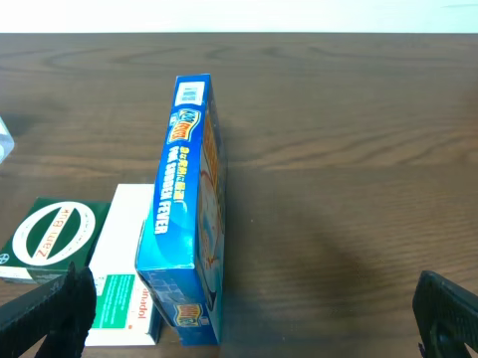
Sharing only one half of the picture, left or right, which half would mostly leave out the small green Zam-Buk box at (52, 242)?

right

Going by the picture, should the small green Zam-Buk box at (52, 242) be shifted right or left to make it less off-centre?

right

